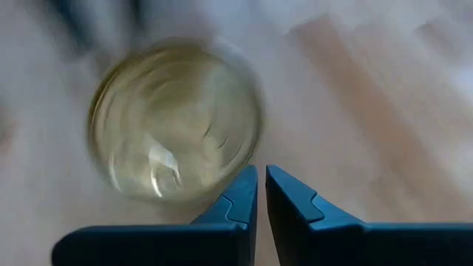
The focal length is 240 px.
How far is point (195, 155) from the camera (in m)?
0.149
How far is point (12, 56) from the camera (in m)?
0.160
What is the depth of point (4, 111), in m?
0.148
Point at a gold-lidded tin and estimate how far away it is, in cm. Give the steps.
Location: (174, 122)
Edge pixels: (88, 120), (261, 120)
Apparent span = 261 - 88 = 173 px
Actual span ≈ 10.9 cm
Distance from the camera = focal length * actual span / apparent span = 240 * 10.9 / 173 = 15.1 cm
